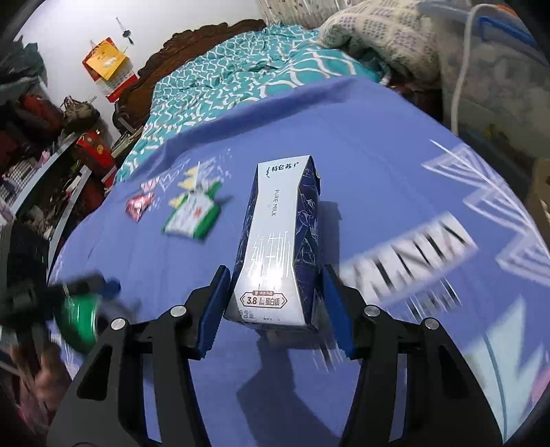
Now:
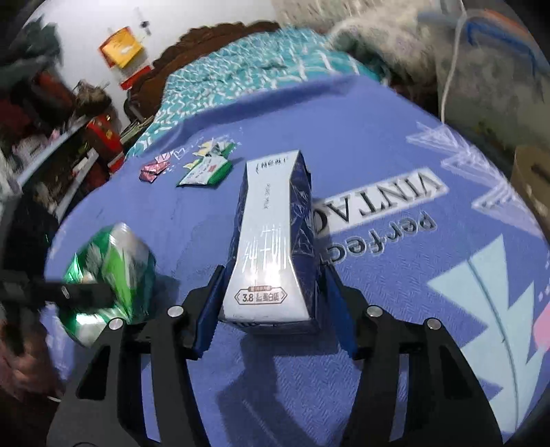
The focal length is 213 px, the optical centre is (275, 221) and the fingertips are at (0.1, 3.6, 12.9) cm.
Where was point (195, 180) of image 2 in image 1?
[180, 229]
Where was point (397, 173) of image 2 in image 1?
[415, 224]
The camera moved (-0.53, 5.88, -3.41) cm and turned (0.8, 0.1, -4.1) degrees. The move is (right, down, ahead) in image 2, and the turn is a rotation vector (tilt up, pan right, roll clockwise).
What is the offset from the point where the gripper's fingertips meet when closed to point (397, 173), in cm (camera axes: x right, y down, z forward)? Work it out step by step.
Match in image 1: (415, 224)
Lens distortion: too large to triangulate
Estimated depth ~ 17.4 cm
Right of the camera ~ 11.6 cm
Down from the camera ~ -4.6 cm
Offset = (right, down, depth) - fingertips = (11.6, -4.6, 17.4) - (0.1, 3.6, 12.9) = (11.5, -8.2, 4.5) cm
Would the fingertips close on that exact spot? no
